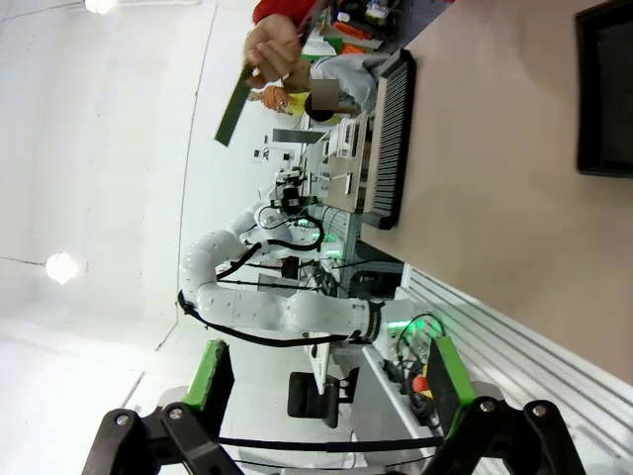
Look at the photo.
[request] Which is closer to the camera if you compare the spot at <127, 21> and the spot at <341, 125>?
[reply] the spot at <341, 125>
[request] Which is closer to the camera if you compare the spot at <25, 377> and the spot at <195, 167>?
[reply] the spot at <25, 377>
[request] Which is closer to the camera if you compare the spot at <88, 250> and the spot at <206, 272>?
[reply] the spot at <206, 272>
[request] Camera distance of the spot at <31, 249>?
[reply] 15 ft
